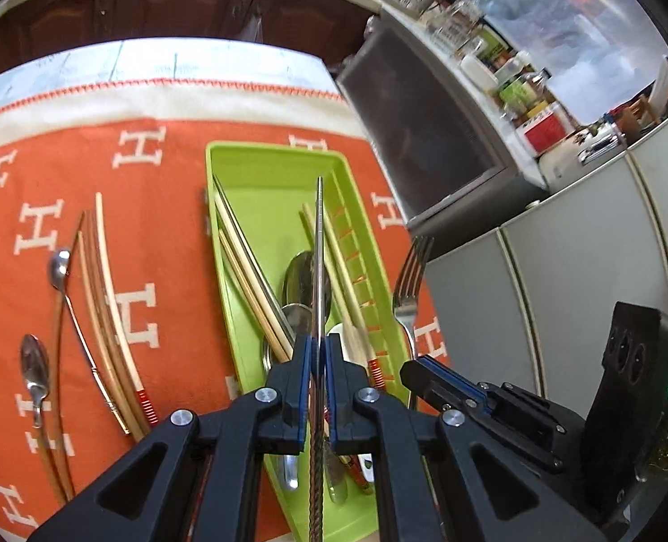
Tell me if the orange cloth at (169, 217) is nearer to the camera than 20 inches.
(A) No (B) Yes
(B)
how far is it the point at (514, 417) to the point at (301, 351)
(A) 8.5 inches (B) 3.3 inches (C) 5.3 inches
(C)
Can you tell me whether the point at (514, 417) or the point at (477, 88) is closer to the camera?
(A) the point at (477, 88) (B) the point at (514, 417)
(B)
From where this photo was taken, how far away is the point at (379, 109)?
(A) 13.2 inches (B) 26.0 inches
(B)
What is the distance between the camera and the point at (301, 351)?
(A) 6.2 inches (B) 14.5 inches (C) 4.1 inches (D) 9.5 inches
(C)
